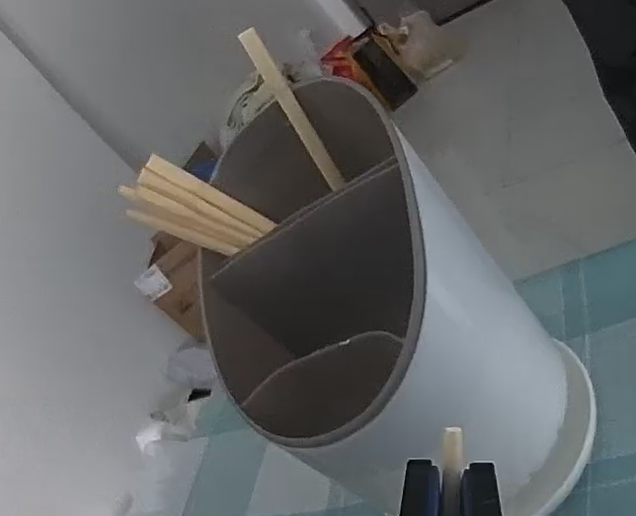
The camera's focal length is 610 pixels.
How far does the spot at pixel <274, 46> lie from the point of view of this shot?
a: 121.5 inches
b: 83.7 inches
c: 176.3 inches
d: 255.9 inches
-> b
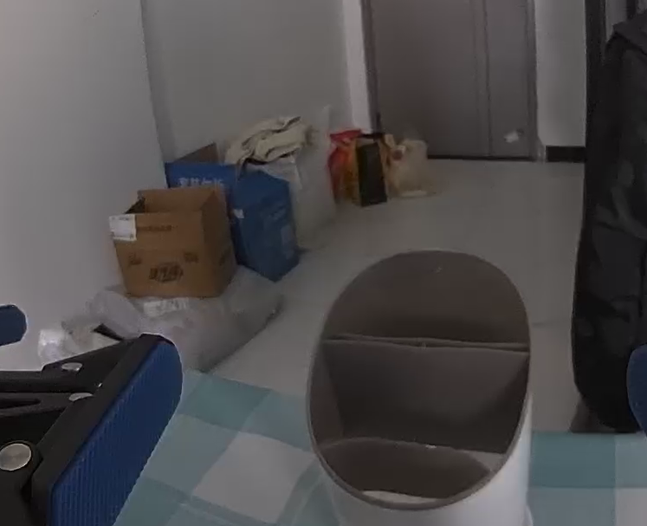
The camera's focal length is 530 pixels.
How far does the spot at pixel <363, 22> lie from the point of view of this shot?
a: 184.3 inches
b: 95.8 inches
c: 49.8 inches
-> b
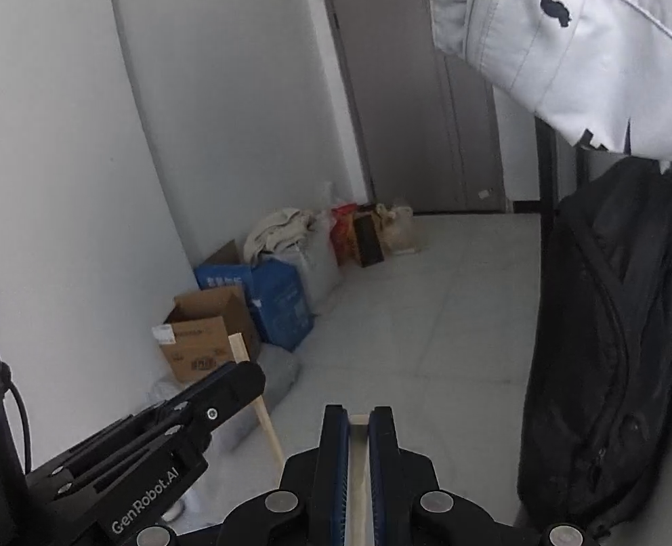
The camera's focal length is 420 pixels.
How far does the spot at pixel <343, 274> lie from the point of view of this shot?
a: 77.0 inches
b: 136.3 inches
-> a
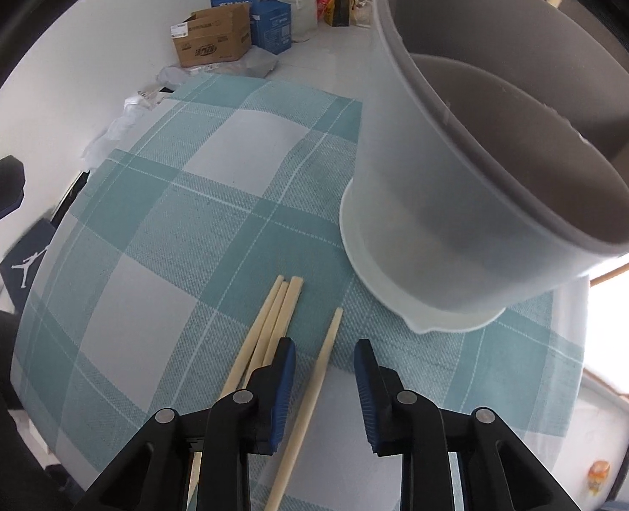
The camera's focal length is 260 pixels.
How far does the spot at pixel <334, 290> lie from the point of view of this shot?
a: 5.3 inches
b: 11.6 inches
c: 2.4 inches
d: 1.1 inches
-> a
